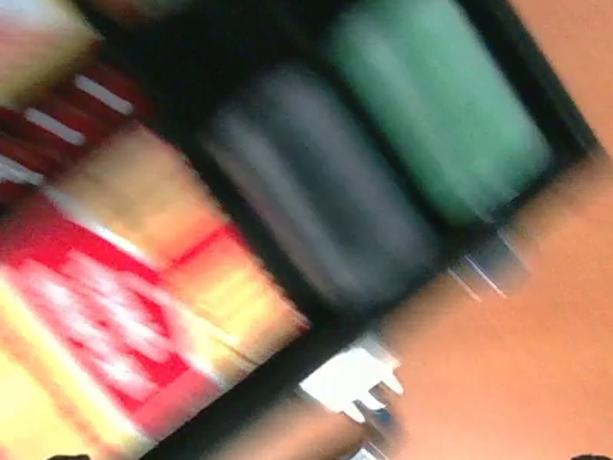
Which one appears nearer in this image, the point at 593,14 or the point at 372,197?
the point at 372,197

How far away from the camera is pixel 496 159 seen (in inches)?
6.53

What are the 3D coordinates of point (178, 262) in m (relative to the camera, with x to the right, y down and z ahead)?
(-0.036, 0.009, 0.167)

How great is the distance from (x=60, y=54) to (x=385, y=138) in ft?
0.305

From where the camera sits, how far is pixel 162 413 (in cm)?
16.5

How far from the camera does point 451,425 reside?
202 mm

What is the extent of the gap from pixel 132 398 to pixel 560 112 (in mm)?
145

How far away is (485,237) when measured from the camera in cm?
16.8

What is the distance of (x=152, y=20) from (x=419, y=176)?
0.085 m

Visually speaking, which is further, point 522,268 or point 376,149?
point 522,268

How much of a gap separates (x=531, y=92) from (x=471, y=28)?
0.024m

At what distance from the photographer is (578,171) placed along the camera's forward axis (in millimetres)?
172

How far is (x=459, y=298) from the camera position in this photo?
203 millimetres

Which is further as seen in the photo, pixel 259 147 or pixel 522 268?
pixel 522 268

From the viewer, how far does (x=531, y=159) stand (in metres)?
0.168

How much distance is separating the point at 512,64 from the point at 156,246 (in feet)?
0.362

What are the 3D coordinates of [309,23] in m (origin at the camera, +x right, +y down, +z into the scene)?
(0.001, -0.055, 0.165)

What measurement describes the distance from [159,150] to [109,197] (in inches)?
0.75

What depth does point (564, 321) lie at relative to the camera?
20.9cm

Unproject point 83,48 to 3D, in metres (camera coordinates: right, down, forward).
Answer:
(-0.062, -0.050, 0.171)

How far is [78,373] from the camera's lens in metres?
0.163
